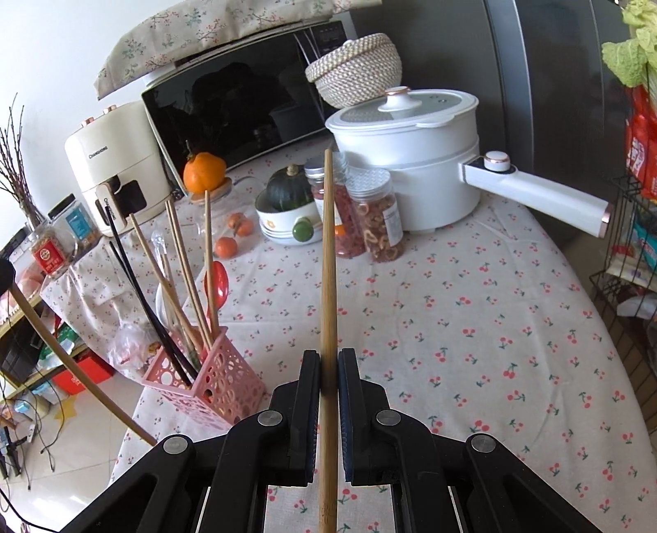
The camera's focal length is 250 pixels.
Any idea how far the point at (473, 148) is from the point at (456, 253) in cm? Round it. Answer in JSON.
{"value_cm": 15}
Is it the point at (470, 452) or the point at (473, 148) that's farther from the camera? Answer in JSON.
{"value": "point at (473, 148)"}
Is the point at (391, 178) more in the foreground than the point at (231, 96)? Answer in JSON.
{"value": true}
Distance of the point at (497, 449) from the lens in cm? Round it. Answer in JSON.
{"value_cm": 6}
From where this photo was taken, how far away is the point at (456, 253) in cm? Round it. Answer in JSON.
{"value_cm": 39}
Tell me how far into the scene the point at (503, 237) sits, measured from the camera. [cm] Round it. Answer in JSON.
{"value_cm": 39}
